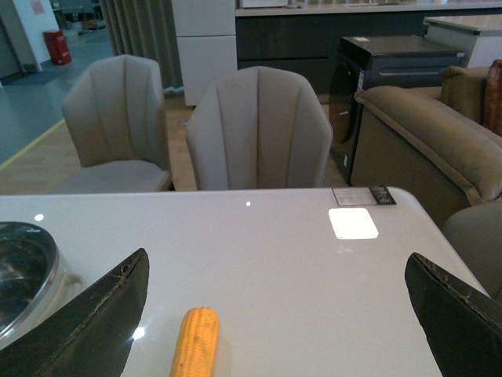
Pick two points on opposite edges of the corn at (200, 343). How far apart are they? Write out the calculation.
Actual span: about 5.0 cm
Edge pixels: (177, 339), (217, 347)
Span in the image = sqrt((217 - 177)^2 + (347 - 339)^2) = 41 px
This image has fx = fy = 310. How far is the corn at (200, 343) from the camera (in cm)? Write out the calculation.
Distance from the camera = focal length * actual span / span in the image = 310 * 5.0 / 41 = 37.8 cm
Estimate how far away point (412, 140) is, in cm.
123.1
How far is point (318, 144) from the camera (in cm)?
100.8
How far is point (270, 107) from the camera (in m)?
1.026
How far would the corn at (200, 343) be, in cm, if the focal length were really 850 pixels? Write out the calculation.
Distance from the camera = focal length * actual span / span in the image = 850 * 5.0 / 41 = 103.7 cm
